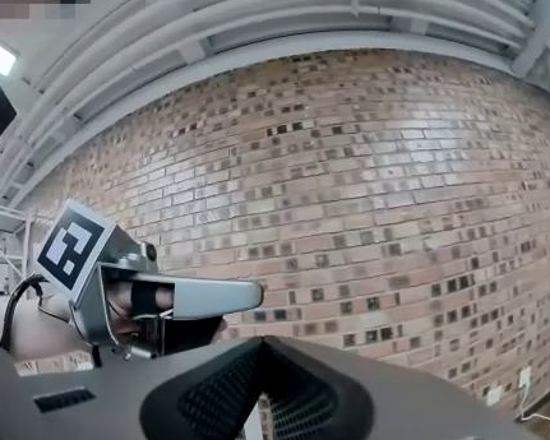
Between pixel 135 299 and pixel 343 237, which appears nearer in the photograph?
pixel 135 299

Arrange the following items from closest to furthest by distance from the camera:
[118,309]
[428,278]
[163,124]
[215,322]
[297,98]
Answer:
[118,309]
[215,322]
[428,278]
[297,98]
[163,124]

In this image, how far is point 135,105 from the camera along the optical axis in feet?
3.699

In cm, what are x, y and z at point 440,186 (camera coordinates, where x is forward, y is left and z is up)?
(65.9, -68.5, 14.9)

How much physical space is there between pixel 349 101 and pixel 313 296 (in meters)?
0.896

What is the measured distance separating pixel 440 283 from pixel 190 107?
4.854 feet

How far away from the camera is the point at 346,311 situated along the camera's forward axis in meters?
0.601

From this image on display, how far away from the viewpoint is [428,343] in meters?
0.513

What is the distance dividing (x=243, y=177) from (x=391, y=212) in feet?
1.986

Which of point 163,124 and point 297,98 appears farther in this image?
point 163,124

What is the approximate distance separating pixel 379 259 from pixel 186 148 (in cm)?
100.6

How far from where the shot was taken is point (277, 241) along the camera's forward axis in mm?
707

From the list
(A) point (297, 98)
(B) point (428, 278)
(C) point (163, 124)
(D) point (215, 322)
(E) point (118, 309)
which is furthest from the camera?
(C) point (163, 124)

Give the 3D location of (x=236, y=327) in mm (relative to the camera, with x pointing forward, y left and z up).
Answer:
(643, 142, -401)

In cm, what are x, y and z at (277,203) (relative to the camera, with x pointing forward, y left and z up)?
(74.8, -1.0, 6.5)

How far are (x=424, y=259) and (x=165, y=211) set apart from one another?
1.108 m

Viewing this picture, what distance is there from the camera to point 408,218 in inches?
25.58

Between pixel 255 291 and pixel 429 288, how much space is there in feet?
2.434

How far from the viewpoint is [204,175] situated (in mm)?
842

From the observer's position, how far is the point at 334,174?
0.743m

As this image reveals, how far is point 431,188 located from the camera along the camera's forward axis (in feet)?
2.179

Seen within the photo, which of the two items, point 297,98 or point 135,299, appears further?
point 297,98

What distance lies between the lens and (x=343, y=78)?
883mm
